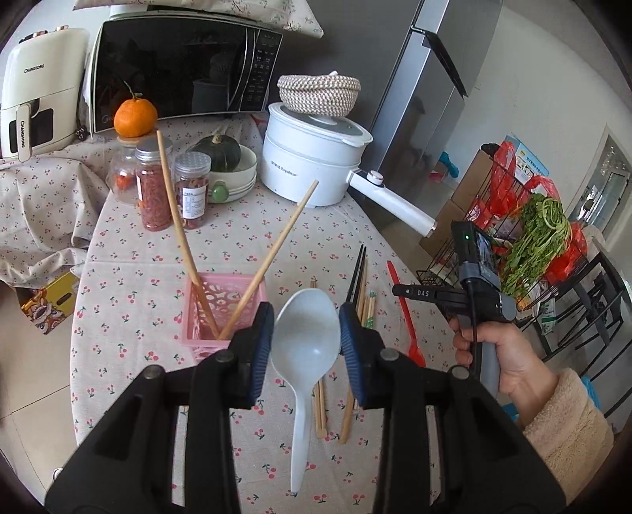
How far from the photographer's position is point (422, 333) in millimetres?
358

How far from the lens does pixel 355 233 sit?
51.5 cm

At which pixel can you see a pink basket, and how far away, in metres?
[215,312], 0.250 metres

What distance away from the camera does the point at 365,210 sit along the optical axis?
767mm

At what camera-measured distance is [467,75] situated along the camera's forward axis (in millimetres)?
667

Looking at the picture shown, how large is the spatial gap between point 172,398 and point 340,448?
9.51 inches

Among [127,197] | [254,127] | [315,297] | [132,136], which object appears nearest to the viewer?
[315,297]

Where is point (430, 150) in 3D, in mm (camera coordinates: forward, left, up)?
(921, -559, 437)

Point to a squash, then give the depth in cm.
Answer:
(224, 157), 41.0 cm

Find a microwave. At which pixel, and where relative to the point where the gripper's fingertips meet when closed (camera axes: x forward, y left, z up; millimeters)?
[173,67], offset (212, 273, 412)

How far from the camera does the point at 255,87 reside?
0.52 meters

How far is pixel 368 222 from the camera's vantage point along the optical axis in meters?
0.56

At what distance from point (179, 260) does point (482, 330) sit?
396 mm

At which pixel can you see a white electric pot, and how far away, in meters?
(311, 166), 0.448 meters

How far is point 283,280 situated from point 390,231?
3.038 ft

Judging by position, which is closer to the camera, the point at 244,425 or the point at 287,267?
the point at 244,425

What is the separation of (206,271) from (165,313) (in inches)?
3.60

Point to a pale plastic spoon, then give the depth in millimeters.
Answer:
(311, 348), 135 millimeters

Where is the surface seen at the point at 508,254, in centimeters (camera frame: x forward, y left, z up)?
(32.7, -37.1, -1.1)

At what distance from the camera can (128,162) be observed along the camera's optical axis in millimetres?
327

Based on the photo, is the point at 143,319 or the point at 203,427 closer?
the point at 203,427

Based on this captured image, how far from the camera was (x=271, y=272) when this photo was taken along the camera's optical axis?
1.221 ft
